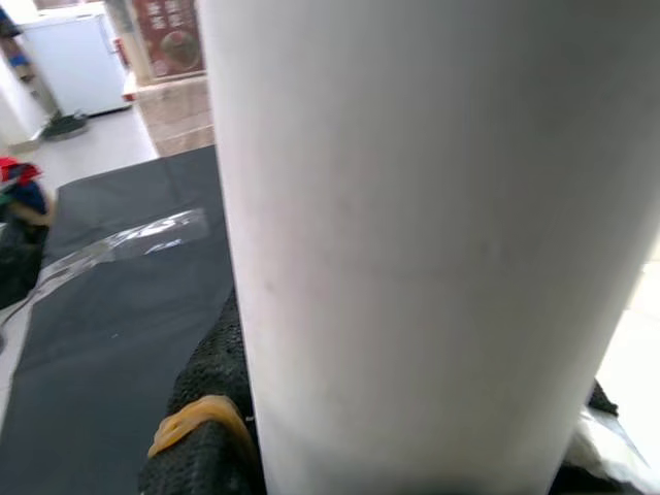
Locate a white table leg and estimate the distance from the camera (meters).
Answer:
[414, 237], 0.046 meters

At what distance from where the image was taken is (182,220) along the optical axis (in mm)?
419

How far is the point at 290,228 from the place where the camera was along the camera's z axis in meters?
0.050

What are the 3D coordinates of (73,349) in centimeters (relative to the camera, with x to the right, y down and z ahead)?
(-18.2, 7.6, 29.0)

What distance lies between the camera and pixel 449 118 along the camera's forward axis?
4.1cm

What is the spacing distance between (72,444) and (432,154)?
274 mm

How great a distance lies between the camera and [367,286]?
0.160 ft

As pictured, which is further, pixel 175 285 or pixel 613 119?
pixel 175 285

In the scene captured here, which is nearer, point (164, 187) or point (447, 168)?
point (447, 168)

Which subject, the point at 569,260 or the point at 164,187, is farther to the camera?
the point at 164,187

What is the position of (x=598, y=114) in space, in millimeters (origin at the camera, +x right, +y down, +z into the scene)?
(26, -13, 41)

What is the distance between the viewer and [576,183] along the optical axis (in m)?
0.043

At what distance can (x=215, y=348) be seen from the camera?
2.73 inches

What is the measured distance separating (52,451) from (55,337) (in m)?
0.097

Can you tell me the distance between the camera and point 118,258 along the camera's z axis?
1.232 ft

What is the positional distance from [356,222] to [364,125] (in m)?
0.010

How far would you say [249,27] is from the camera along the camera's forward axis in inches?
1.71

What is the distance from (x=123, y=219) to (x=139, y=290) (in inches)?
5.25
